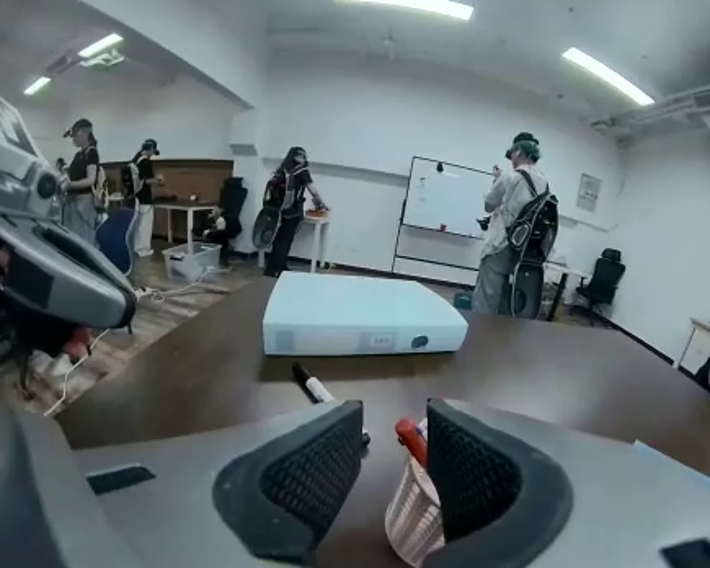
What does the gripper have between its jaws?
A red marker or pen
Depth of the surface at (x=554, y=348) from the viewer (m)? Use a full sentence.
The distance between the lens and the surface at (x=554, y=348) is 0.45 m.
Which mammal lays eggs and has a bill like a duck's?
The platypus
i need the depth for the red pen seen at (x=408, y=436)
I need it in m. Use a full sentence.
Seen from the camera, the red pen seen at (x=408, y=436) lies at a depth of 0.13 m.
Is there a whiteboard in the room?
Yes, there is.
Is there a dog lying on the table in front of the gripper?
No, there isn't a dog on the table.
